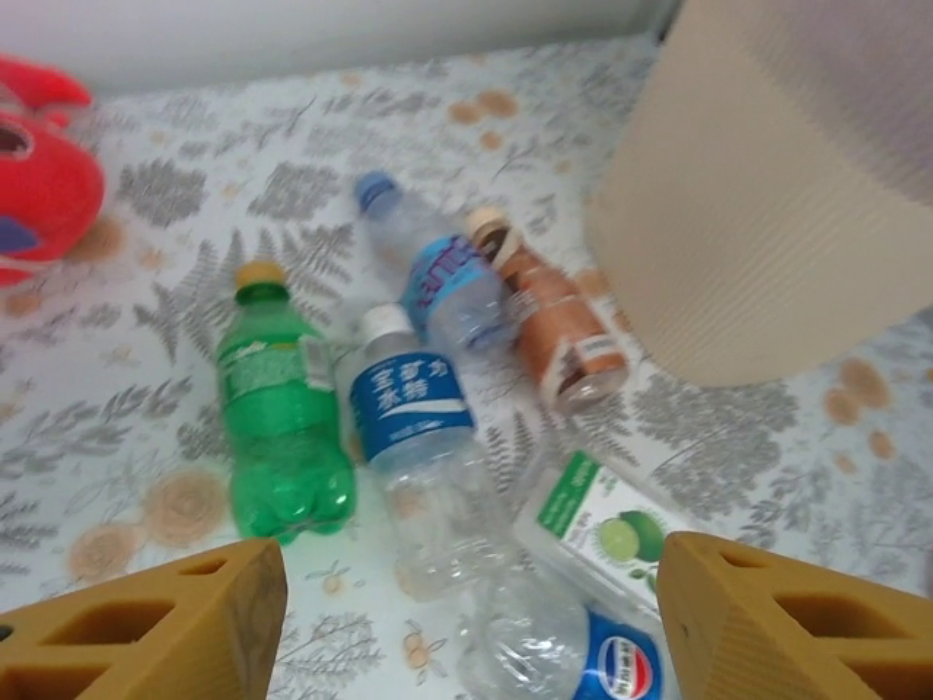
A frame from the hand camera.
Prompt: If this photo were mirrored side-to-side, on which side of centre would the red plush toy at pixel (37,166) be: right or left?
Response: right

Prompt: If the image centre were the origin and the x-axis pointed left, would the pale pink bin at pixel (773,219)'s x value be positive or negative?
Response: negative

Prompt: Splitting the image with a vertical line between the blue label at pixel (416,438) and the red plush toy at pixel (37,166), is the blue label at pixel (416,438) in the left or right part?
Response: right

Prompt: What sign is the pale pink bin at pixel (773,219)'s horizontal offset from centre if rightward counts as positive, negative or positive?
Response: positive

